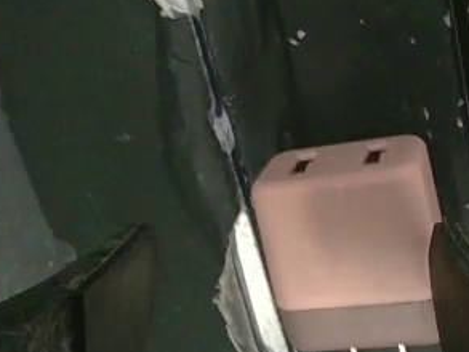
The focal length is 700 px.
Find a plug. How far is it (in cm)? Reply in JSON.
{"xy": [343, 197], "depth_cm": 15.5}
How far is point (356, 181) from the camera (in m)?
0.15
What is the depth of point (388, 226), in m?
0.15
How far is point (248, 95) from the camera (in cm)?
17.6
